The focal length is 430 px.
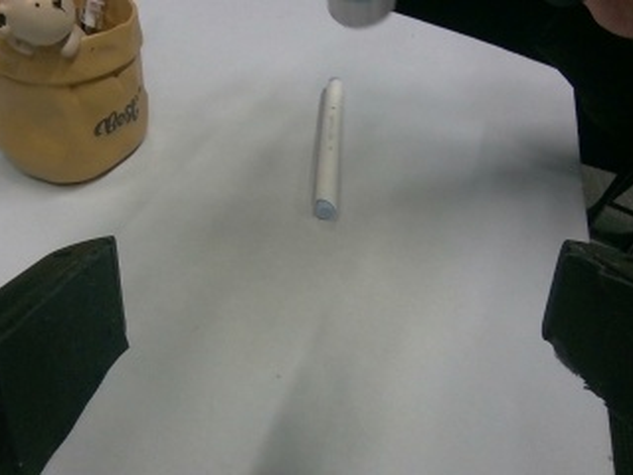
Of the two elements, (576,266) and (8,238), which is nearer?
(576,266)

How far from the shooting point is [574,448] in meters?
0.19

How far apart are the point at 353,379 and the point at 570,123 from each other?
0.33 meters

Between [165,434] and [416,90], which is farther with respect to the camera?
[416,90]

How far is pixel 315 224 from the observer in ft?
0.81

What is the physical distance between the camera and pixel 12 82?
185 mm

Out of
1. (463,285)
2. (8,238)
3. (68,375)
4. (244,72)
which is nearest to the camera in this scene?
(68,375)

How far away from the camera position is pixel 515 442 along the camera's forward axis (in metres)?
0.19

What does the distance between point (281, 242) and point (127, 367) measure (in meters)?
0.10

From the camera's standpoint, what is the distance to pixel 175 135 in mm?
273

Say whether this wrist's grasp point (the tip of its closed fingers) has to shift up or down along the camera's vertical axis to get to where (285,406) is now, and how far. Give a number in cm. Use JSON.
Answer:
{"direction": "down", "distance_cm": 6.2}

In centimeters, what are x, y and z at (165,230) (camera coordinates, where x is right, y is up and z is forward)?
(-8.0, 0.4, 22.2)

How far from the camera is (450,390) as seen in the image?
0.20 metres

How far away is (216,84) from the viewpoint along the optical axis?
32.1 centimetres

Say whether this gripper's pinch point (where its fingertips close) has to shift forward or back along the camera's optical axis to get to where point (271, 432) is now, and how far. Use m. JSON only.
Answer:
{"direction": "forward", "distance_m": 0.055}

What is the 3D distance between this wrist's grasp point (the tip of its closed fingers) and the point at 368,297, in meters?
0.11

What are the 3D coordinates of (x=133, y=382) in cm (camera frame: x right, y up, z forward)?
(-7.4, -5.9, 16.9)

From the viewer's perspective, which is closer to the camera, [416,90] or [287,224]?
[287,224]

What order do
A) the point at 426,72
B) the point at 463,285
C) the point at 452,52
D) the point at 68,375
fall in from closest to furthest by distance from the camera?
the point at 68,375 → the point at 463,285 → the point at 426,72 → the point at 452,52

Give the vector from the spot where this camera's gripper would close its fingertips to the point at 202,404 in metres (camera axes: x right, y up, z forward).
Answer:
(-0.049, -0.060, 0.056)

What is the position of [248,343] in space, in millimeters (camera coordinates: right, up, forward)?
(-31, -48, 191)

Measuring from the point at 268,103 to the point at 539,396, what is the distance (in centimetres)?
24.9

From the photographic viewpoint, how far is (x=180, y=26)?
368 millimetres

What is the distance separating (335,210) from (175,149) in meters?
0.11

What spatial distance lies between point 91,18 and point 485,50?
0.39m

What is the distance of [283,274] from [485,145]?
209 mm

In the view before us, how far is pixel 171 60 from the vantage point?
330 millimetres
